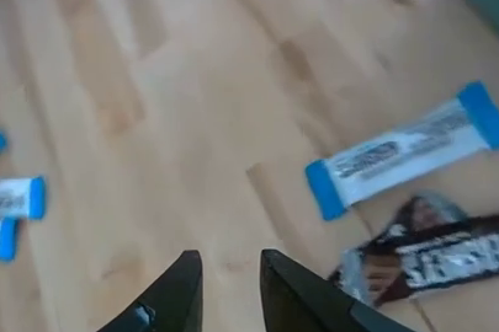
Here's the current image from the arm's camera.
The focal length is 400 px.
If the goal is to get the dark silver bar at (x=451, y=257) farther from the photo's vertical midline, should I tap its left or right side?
left
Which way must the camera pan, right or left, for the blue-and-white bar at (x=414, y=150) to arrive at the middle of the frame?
right
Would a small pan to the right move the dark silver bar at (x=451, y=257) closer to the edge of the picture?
no
